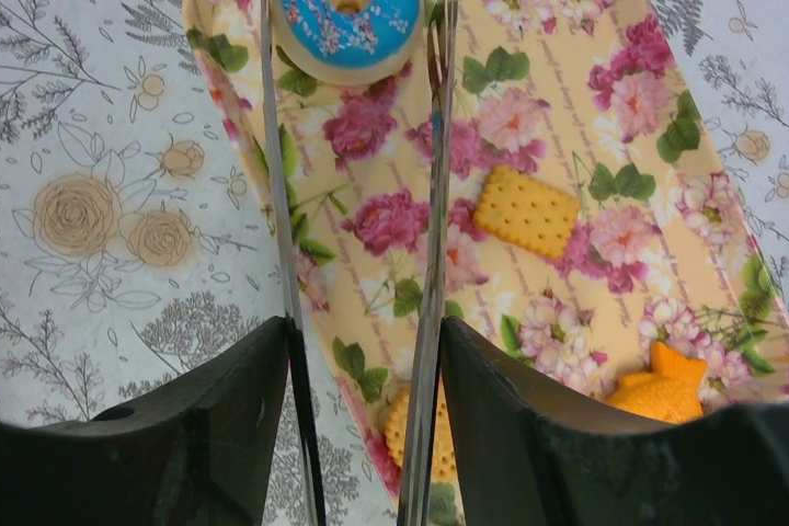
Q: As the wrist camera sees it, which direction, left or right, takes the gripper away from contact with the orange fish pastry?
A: left
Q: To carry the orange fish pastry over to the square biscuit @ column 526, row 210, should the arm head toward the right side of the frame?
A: no
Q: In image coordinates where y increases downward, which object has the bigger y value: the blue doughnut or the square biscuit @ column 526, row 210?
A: the square biscuit
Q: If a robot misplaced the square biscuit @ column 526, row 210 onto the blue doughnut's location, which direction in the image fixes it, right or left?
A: right
